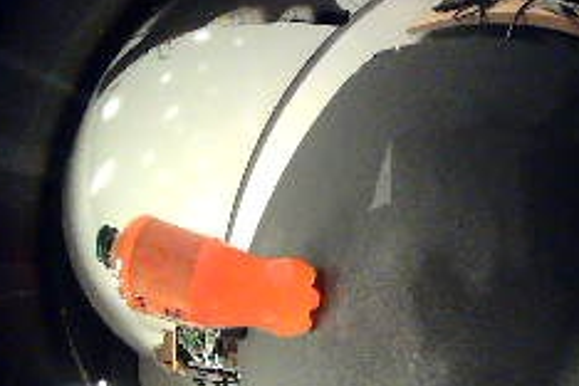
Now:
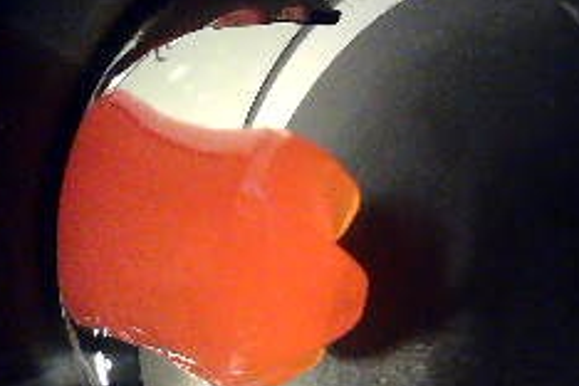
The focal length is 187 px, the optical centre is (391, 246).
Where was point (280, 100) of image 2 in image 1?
[271, 160]
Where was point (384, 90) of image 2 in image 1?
[324, 216]
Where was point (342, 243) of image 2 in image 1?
[310, 287]
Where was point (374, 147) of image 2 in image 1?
[319, 250]
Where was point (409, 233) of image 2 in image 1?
[324, 284]
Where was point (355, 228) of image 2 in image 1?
[313, 282]
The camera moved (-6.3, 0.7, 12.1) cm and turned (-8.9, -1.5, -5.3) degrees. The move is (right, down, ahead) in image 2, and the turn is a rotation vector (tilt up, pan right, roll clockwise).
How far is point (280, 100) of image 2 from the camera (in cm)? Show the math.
Match in image 1: (271, 160)
Lens distortion: too large to triangulate
Estimated depth ~ 46.4 cm
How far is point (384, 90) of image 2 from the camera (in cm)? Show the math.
Match in image 1: (324, 216)
Lens distortion: too large to triangulate
Estimated depth ~ 7.7 cm
